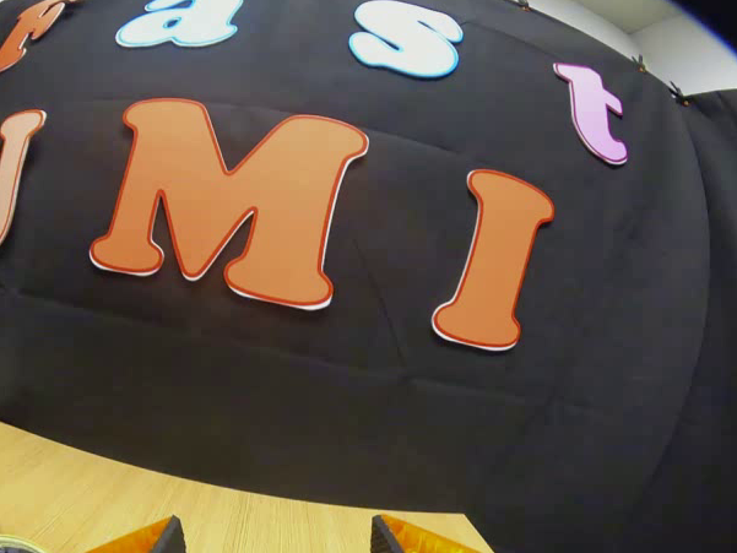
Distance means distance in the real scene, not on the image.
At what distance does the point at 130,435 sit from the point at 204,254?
339 mm

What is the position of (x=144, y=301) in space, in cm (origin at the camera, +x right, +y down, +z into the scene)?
(-29.4, 2.8, 46.1)

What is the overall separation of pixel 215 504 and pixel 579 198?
78.7 cm

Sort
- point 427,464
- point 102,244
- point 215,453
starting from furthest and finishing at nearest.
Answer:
point 427,464 → point 215,453 → point 102,244

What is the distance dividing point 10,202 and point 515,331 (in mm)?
803

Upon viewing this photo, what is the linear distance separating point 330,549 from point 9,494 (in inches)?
18.29

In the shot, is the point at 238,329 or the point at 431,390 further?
the point at 431,390

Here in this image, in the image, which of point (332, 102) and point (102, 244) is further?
point (332, 102)

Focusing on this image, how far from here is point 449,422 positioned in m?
0.54

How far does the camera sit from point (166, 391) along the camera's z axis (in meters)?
0.47

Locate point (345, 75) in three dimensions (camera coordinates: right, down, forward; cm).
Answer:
(-1.1, -33.9, 51.0)

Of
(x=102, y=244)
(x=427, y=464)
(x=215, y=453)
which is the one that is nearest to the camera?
(x=102, y=244)

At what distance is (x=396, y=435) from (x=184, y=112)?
1.996 feet

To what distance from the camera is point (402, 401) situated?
1.733ft

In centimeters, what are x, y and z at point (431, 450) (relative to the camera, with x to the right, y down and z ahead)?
(10.8, 29.1, 54.3)

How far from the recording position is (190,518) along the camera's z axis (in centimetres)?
39.6

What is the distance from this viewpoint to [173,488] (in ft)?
1.49

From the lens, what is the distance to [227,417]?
490 millimetres

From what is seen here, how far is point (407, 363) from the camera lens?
0.53 metres

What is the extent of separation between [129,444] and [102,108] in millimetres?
607

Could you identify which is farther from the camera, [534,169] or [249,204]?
[534,169]

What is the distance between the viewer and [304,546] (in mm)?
406

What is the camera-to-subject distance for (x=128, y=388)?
46.3cm
